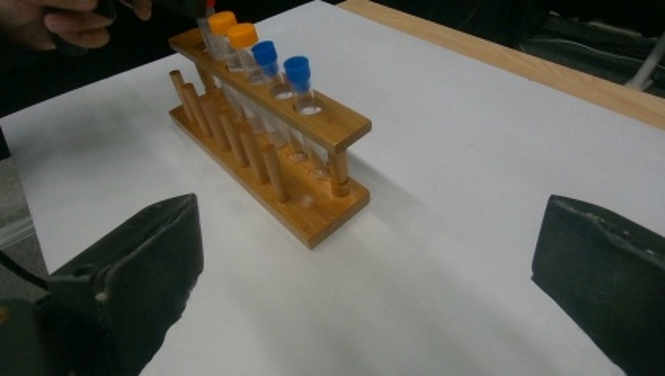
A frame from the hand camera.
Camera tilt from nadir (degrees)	42
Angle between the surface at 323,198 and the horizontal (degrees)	1
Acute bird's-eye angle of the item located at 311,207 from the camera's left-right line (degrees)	46
